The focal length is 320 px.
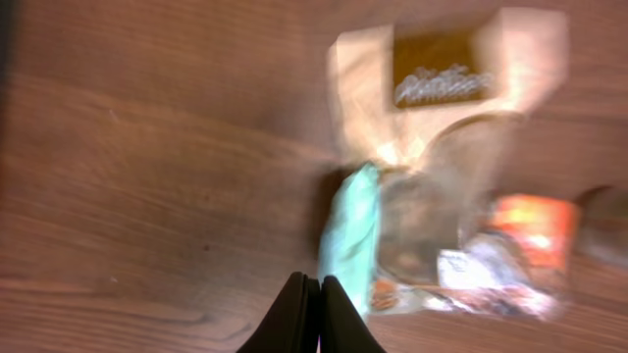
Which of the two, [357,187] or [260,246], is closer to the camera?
[357,187]

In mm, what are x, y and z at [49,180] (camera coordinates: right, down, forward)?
(-218, 3, 258)

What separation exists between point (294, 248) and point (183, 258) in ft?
0.310

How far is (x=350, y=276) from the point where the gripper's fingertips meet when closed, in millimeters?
159

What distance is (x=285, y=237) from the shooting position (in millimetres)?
270

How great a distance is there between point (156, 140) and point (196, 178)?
0.146ft

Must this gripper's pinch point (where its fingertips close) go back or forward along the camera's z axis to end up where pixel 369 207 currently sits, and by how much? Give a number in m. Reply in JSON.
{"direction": "forward", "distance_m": 0.156}

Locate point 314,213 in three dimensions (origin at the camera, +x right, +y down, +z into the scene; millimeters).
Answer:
(-1, 30, 269)

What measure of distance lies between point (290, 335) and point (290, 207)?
0.683ft

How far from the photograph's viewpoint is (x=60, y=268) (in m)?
0.265

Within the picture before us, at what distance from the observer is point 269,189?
0.871 ft

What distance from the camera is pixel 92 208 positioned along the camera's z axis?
0.261m

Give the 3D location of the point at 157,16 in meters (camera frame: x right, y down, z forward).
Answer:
(-0.125, -0.128, 0.250)

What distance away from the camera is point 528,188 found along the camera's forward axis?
0.900 feet

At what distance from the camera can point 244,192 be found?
265 mm

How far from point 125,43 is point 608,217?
0.428 meters

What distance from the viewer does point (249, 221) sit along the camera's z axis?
26.7cm

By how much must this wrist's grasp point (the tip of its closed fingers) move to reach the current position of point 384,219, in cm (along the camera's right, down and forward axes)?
(5.7, 0.1, 16.8)

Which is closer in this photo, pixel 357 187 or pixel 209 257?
pixel 357 187

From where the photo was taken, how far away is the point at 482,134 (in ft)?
0.881

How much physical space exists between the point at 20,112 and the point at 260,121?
19.1cm

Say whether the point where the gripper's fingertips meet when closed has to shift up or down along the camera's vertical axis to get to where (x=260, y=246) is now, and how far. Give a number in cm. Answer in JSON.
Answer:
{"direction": "down", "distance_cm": 2.5}

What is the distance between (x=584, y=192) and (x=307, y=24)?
0.279m

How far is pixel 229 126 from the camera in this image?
259mm
